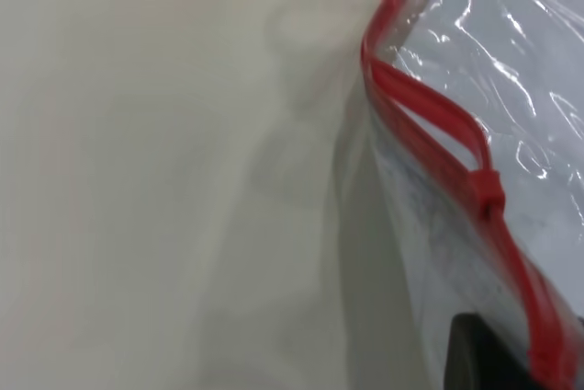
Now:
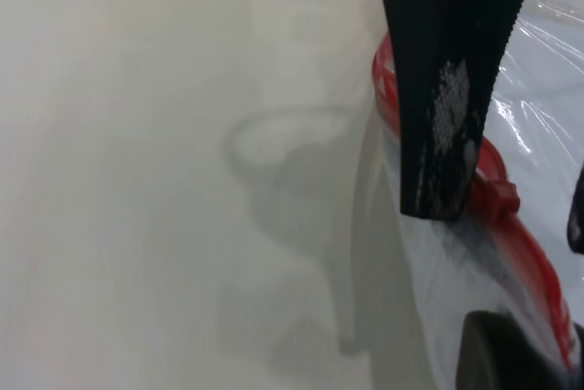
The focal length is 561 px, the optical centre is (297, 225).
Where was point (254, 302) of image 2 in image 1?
[276, 215]
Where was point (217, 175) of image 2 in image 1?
[249, 86]
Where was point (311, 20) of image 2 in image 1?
out of view
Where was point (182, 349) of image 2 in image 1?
[195, 252]
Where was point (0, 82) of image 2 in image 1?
out of view
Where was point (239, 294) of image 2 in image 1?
[260, 206]
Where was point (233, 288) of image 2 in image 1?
[255, 199]
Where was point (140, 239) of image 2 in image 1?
[161, 138]
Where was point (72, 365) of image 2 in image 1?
[76, 252]
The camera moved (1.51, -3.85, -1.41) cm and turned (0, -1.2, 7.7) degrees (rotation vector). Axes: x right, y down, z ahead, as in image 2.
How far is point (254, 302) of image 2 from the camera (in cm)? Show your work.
Same point in image 1: (276, 215)
Lens distortion: small
With the camera's turn undone = (276, 215) rotated by (0, 1.2, -7.7) degrees = (287, 217)
Disparity in y = 217 - 302 = -85 px
Pixels from centre = 217 - 225 = -8 px
Depth = (focal length * move down - pixels from centre * move ahead) / disparity = (561 * (-3.85) - (-8) * (-1.41)) / (-85) = (-2159.85 - 11.28) / (-85) = -2171.13 / (-85) = 25.5 cm
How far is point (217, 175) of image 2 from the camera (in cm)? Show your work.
Same point in image 1: (249, 86)
Lens distortion: small
With the camera's turn undone = (249, 86) rotated by (0, 1.2, -7.7) degrees = (243, 93)
Disparity in y = 93 - 175 = -82 px
Pixels from centre = 93 - 225 = -132 px
Depth = (focal length * move down - pixels from centre * move ahead) / disparity = (561 * (-3.85) - (-132) * (-1.41)) / (-82) = (-2159.85 - 186.12) / (-82) = -2345.97 / (-82) = 28.6 cm
